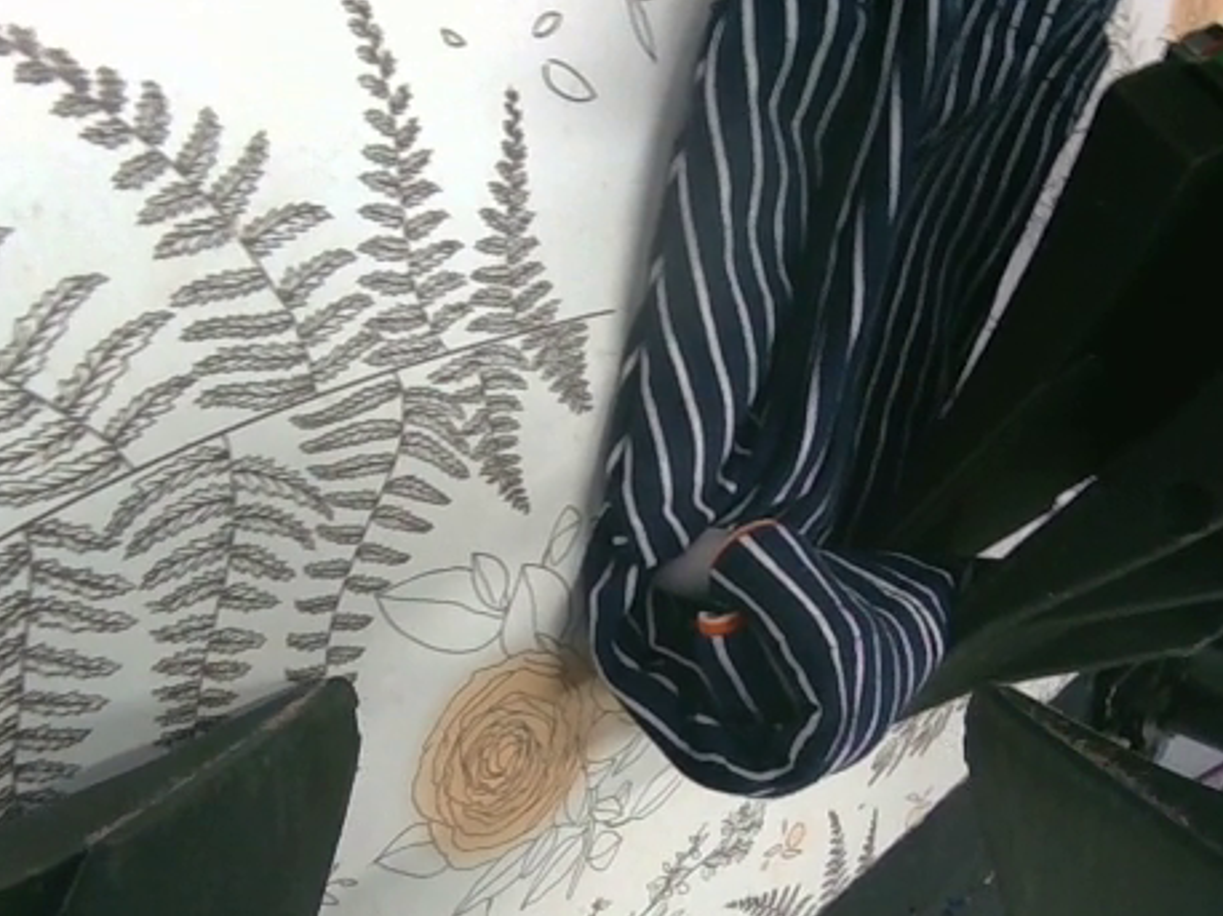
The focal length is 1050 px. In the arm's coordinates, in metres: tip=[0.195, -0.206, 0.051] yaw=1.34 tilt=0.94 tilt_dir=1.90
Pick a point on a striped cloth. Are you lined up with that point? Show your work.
Striped cloth: at (898, 76)
Going straight down, the gripper lands at: (493, 627)
Offset right in the image ≈ 0.075 m
Offset up in the image ≈ 0.082 m
Image right, in the arm's axes = (cos(yaw), sin(yaw)) = (cos(1.34), sin(1.34)) = (0.229, 0.973)
Image up, in the arm's axes = (-sin(yaw), cos(yaw)) = (-0.973, 0.229)
Move = offset right × image right + offset up × image up = 0.075 × (0.229, 0.973) + 0.082 × (-0.973, 0.229) = (-0.063, 0.092) m
Goal = tip + move = (0.195, -0.206) + (-0.063, 0.092) = (0.132, -0.114) m
Distance to move = √((-0.063)² + 0.092²) = 0.112 m
Lined up (within 0.02 m)? 0.112 ≥ 0.02, so no
